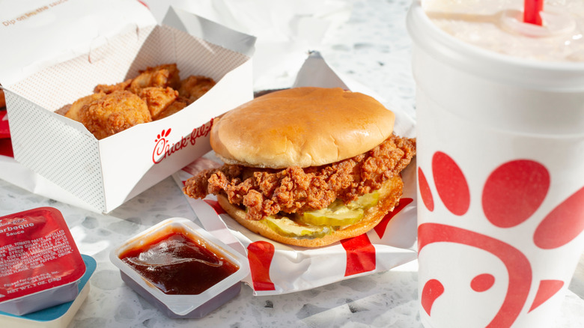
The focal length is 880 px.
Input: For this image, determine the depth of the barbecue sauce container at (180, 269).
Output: 0.463 metres
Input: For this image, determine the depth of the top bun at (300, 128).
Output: 0.505 metres
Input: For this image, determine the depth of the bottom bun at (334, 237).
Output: 0.493 metres
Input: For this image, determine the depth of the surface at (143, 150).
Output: 0.517 metres
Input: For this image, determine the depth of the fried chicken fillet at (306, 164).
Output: 0.498 metres
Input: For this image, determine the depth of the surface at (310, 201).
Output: 0.490 metres
